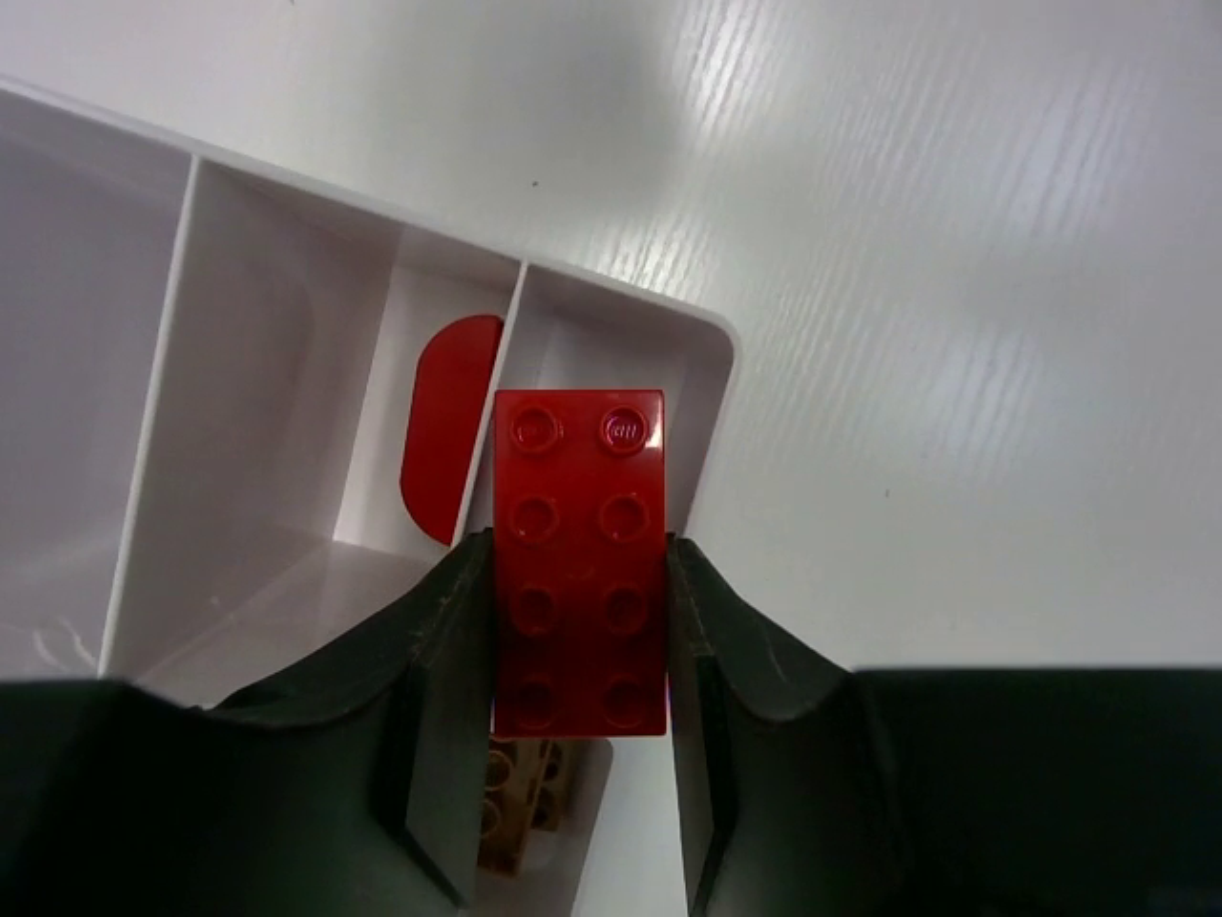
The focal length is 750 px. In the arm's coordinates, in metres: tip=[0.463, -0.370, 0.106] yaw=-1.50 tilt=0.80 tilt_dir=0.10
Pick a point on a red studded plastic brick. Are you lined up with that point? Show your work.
Red studded plastic brick: pixel (579, 530)
Where the gripper would land if lowered straight down: (584, 552)
Error right in the picture ≈ -0.001 m
Error up in the picture ≈ 0.006 m
Picture right, in the arm's axes = (cos(yaw), sin(yaw)) = (cos(-1.50), sin(-1.50)) = (0.071, -0.997)
Picture up, in the arm's axes = (-sin(yaw), cos(yaw)) = (0.997, 0.071)
Move = error right × picture right + error up × picture up = -0.001 × (0.071, -0.997) + 0.006 × (0.997, 0.071) = (0.006, 0.001) m
Goal = tip + move = (0.463, -0.370) + (0.006, 0.001) = (0.469, -0.369) m
Length of the move = √(0.006² + 0.001²) = 0.006 m
Lined up (within 0.02 m)? 0.006 < 0.02, so yes
